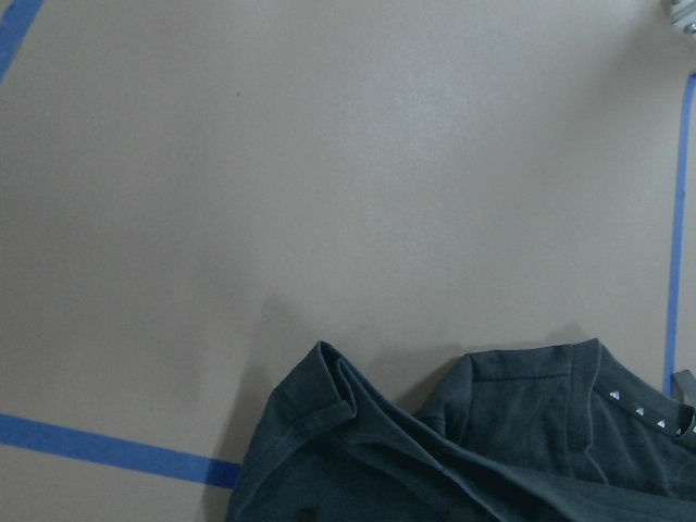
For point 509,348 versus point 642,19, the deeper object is point 642,19.
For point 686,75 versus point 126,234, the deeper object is point 686,75.
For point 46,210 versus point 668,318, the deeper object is point 668,318.
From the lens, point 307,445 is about 8.3 inches away.
